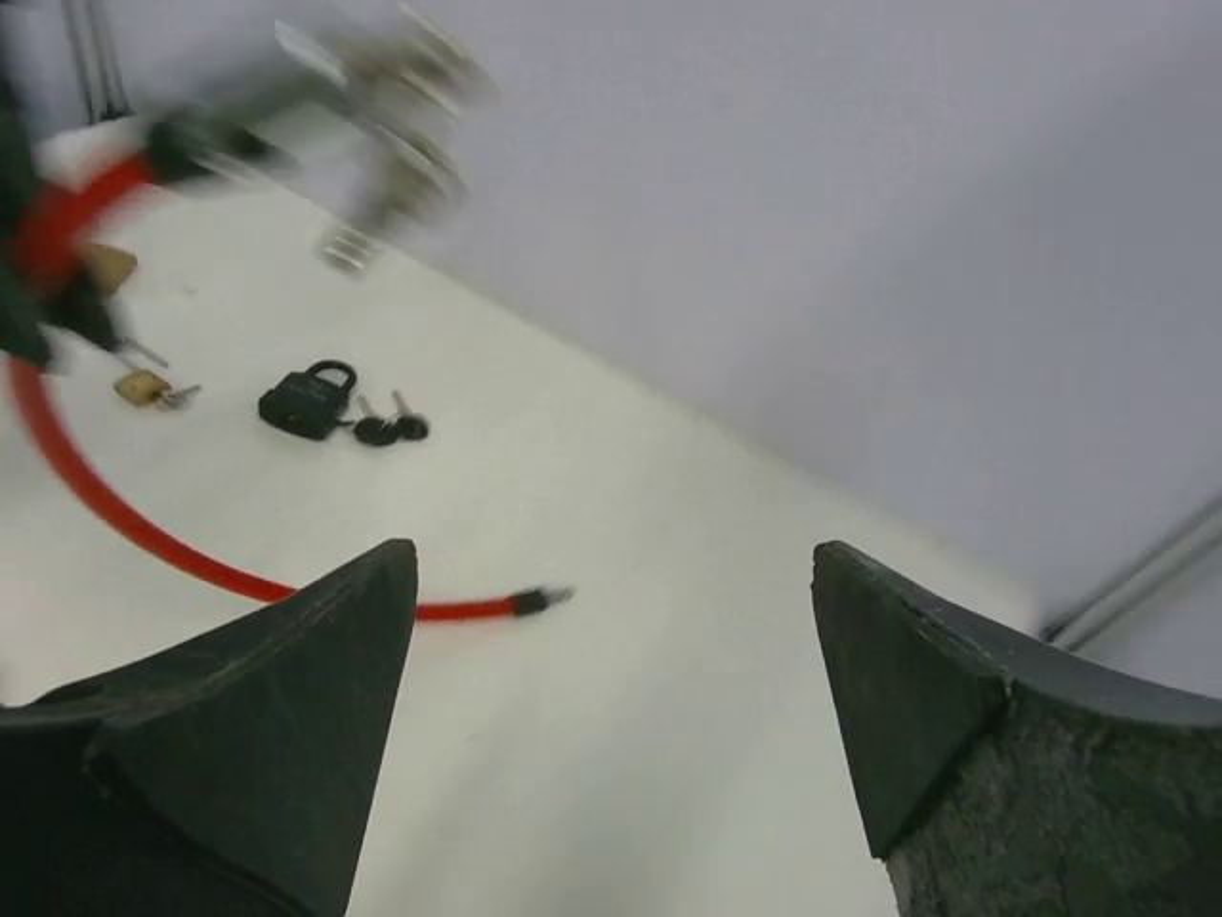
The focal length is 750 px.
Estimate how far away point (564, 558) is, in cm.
58.7
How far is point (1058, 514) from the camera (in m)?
0.65
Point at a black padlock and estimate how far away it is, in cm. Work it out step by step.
Pixel: (308, 405)
Endpoints: (281, 382), (344, 410)
Size in pixels = sqrt((344 - 281)^2 + (410 - 382)^2) = 69 px
Physical size ≈ 5.9 cm
Distance from the camera = focal length * physical size / size in pixels = 750 * 5.9 / 69 = 64.1 cm
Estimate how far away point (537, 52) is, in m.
0.62
